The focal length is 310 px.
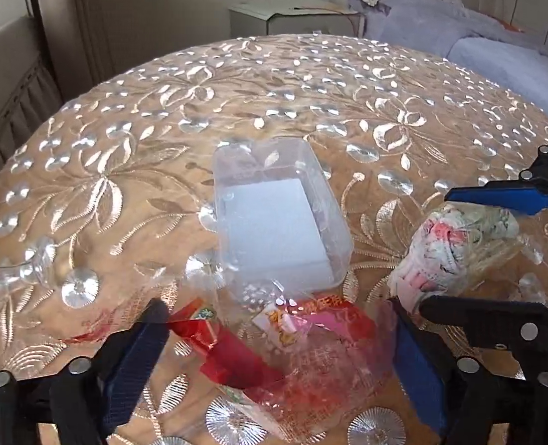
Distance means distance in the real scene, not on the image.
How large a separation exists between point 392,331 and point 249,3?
55.45 inches

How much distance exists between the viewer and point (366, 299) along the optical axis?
0.139 metres

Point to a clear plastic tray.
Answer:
(275, 221)

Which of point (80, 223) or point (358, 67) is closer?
point (80, 223)

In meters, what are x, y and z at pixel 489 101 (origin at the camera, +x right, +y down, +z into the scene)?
(0.285, -0.161, 0.312)

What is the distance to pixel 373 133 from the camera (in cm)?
23.3

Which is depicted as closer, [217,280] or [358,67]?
[217,280]

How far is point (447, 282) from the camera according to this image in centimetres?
11.3

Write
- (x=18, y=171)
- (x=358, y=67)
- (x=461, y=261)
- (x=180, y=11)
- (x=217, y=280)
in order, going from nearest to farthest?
(x=461, y=261)
(x=217, y=280)
(x=18, y=171)
(x=358, y=67)
(x=180, y=11)

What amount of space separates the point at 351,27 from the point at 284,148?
122.4 centimetres

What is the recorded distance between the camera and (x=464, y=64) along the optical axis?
0.813 meters

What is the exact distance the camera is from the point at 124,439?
0.092 m

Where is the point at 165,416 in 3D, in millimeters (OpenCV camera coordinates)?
(-44, 79, 102)

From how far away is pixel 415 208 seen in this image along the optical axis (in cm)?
18.0

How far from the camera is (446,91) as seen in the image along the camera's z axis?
1.021ft

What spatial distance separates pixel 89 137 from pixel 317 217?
0.204m

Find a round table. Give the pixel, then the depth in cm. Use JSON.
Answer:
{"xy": [320, 90], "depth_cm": 28.0}

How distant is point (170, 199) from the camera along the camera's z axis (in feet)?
0.587

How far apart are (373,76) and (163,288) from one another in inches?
12.33
